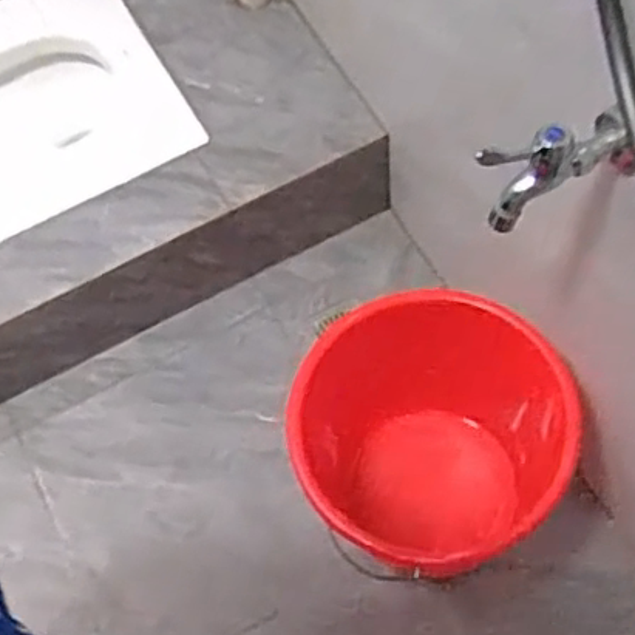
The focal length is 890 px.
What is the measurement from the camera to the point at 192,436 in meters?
1.261

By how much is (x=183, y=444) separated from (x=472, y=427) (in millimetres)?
413

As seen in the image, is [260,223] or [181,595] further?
[260,223]

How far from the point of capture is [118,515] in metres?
1.220

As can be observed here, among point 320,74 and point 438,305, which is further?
point 320,74

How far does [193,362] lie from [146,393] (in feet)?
0.275

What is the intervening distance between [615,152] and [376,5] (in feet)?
1.948

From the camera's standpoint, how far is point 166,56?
4.319ft

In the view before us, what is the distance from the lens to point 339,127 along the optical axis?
4.051 feet

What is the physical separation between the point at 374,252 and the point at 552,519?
0.492 meters

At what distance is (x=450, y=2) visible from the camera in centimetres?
109.7

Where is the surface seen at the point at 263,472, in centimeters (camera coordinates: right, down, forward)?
(-7.4, 21.2, 121.7)

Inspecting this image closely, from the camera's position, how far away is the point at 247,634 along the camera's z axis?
113.6 centimetres

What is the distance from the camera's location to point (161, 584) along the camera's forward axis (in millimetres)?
1179

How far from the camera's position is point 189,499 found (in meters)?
1.227

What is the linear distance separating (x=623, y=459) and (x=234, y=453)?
0.523m

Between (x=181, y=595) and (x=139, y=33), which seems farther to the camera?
(x=139, y=33)

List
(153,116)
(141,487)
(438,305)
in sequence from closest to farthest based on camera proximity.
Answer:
(438,305), (141,487), (153,116)

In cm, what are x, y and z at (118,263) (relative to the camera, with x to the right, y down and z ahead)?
(-26.0, -7.0, 117.2)

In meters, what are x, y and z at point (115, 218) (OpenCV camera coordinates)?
(-0.272, -0.132, 1.209)

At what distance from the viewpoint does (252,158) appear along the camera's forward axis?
124.8 cm

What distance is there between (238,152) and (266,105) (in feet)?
0.281

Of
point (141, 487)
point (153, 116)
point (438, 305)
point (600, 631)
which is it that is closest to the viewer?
point (438, 305)
